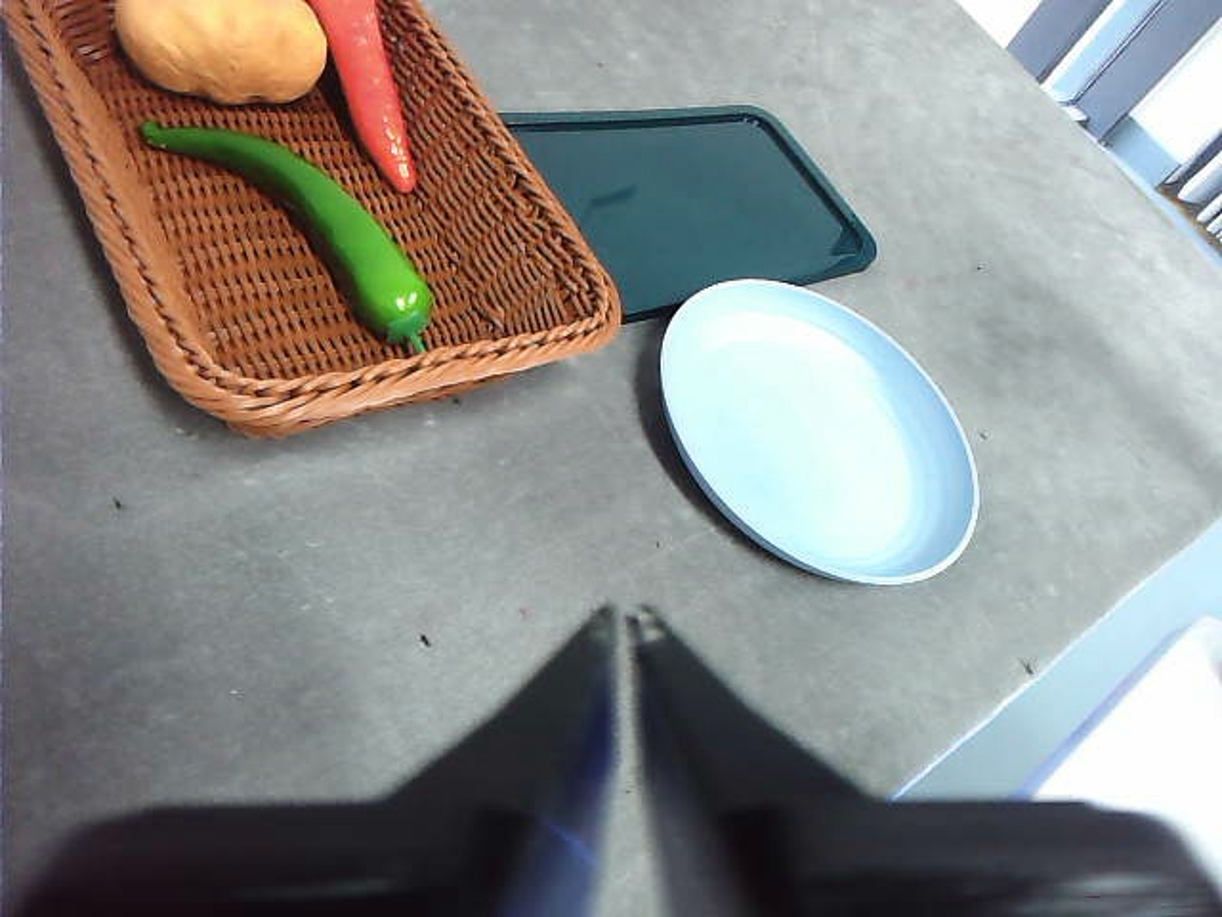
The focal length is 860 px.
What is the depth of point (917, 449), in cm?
51.2
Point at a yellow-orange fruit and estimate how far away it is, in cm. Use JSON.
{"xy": [220, 46], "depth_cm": 39.8}
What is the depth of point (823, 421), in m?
0.504
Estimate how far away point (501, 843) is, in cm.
6.3
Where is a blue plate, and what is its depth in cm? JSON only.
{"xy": [820, 430], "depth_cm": 49.8}
